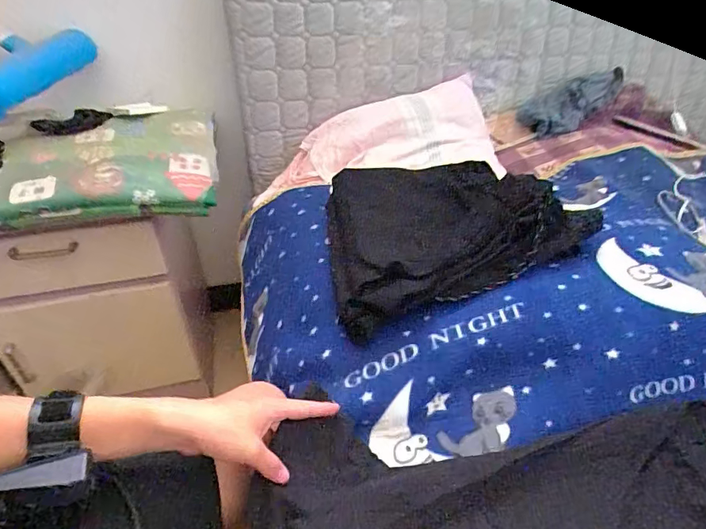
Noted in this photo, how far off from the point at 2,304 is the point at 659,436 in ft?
3.827

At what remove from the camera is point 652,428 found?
0.534 metres

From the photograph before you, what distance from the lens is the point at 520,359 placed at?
0.567 meters

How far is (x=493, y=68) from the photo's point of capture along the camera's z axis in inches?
49.92

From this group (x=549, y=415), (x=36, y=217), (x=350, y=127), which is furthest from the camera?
(x=350, y=127)

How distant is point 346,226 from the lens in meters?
0.782

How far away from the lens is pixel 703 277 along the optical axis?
2.127 feet

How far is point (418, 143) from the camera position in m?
1.049

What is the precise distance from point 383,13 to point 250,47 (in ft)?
1.151

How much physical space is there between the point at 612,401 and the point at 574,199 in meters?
0.461

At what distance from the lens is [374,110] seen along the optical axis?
1.088 m

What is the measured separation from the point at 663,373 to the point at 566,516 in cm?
24.7

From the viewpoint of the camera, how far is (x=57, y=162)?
85.1 cm

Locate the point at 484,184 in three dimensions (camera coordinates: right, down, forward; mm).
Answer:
(212, -128, 716)

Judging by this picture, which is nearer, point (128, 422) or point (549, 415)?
point (128, 422)

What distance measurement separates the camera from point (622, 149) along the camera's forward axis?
1052mm

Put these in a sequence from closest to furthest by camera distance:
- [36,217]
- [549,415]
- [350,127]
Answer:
[549,415], [36,217], [350,127]

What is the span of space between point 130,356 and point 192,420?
2.657 feet

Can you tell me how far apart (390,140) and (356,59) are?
264 millimetres

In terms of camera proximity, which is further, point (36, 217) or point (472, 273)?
point (36, 217)

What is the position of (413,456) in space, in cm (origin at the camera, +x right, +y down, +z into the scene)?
(7.2, 23.1, 53.4)

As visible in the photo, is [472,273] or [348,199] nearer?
[472,273]

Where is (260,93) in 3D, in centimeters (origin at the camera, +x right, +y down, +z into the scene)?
(-23.3, -42.9, 111.6)
